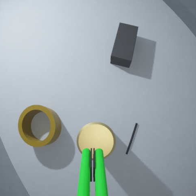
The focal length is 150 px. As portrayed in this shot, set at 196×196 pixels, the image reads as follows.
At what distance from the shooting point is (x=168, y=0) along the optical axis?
1.20 meters

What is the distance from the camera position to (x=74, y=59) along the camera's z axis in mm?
407

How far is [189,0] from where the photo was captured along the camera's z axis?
1198 millimetres

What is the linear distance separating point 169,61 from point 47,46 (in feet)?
1.17

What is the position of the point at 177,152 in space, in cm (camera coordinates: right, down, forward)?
(20.6, 14.1, 34.4)

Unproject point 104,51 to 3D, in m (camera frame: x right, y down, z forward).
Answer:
(0.018, -0.127, 0.406)

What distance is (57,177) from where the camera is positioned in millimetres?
349

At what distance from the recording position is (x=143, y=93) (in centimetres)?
37.8

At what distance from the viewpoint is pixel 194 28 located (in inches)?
44.41

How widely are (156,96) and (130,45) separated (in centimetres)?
14.6

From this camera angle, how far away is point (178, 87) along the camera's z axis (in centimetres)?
37.6

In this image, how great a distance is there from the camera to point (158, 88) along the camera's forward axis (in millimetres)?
379
